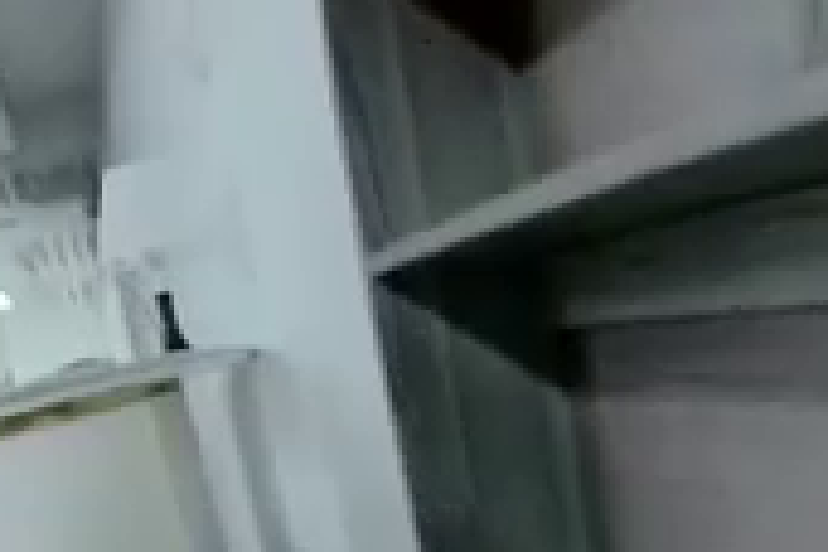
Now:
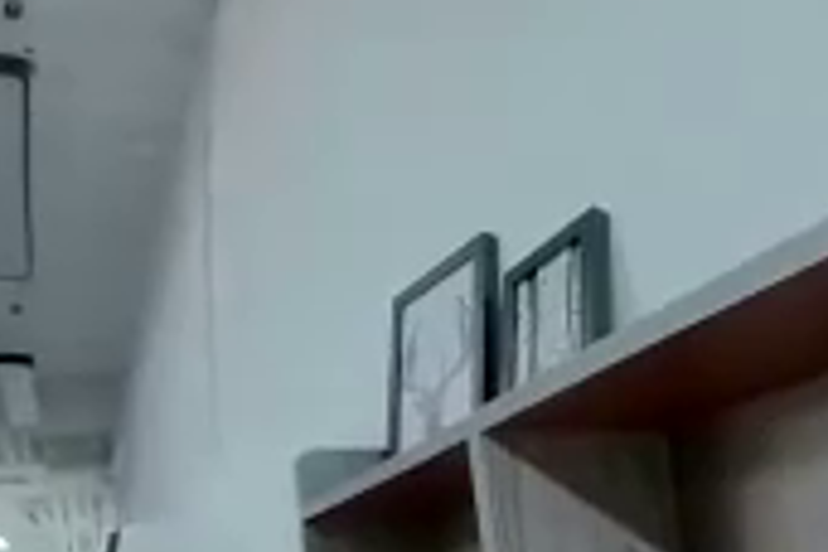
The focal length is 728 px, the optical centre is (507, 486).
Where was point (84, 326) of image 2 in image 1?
[51, 34]
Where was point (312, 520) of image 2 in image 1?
out of view
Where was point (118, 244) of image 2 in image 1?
out of view
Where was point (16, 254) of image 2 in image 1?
out of view
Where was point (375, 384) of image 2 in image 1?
out of view
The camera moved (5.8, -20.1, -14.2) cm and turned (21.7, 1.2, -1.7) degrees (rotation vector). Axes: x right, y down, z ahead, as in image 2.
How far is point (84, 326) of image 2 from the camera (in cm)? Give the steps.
Match in image 1: (51, 34)
Lens distortion: too large to triangulate
Estimated depth ~ 353.1 cm
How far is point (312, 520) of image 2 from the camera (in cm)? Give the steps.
Match in image 1: out of view, so can't triangulate
Estimated depth ~ 61.4 cm
